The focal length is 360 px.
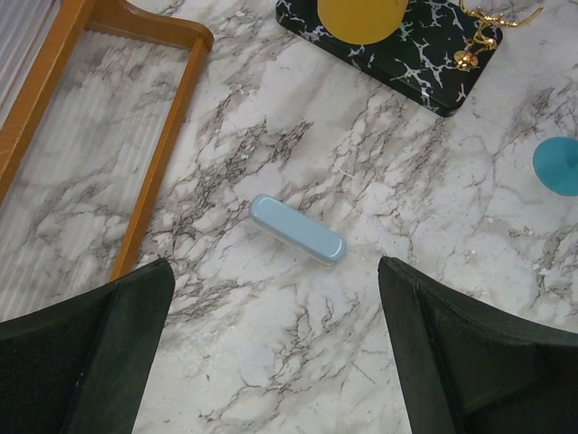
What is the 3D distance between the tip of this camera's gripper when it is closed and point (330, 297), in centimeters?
23.9

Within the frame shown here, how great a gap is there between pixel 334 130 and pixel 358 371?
26.9 centimetres

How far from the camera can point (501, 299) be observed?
0.38 meters

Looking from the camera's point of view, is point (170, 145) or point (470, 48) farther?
point (470, 48)

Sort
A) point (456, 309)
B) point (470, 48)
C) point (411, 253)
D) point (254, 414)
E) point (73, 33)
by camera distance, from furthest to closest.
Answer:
point (470, 48), point (411, 253), point (254, 414), point (73, 33), point (456, 309)

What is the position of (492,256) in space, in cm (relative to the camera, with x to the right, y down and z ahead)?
(22.1, 3.8, 38.7)

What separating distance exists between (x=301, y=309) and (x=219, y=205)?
0.14 meters

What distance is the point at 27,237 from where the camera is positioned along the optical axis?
38.8cm

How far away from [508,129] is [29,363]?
1.624ft

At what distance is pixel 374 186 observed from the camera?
0.41 meters

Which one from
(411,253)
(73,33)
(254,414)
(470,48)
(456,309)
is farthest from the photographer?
(470,48)

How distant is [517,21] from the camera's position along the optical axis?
464 millimetres

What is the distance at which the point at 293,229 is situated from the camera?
346 mm

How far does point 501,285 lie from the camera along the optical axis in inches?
14.92

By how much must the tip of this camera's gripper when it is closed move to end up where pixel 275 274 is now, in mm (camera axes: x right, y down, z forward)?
(-10, 38, 231)

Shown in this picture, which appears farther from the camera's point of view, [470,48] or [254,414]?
[470,48]

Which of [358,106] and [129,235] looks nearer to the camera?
[129,235]

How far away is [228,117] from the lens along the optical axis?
1.401 ft

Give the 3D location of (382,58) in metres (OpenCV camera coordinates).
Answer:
(0.109, -0.198, 0.426)

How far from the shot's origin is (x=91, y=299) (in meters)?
0.10

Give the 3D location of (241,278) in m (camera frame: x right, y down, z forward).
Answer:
(-0.054, 0.061, 0.379)

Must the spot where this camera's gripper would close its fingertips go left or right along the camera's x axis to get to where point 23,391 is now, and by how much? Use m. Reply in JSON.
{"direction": "left", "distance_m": 0.043}

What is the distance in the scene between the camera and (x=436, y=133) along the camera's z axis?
423 mm

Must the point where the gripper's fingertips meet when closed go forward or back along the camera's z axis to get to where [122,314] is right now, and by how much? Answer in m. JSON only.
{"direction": "back", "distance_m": 0.046}

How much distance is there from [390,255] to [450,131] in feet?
0.56

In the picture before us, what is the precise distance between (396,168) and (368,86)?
0.369 feet

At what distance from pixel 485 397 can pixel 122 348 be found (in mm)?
95
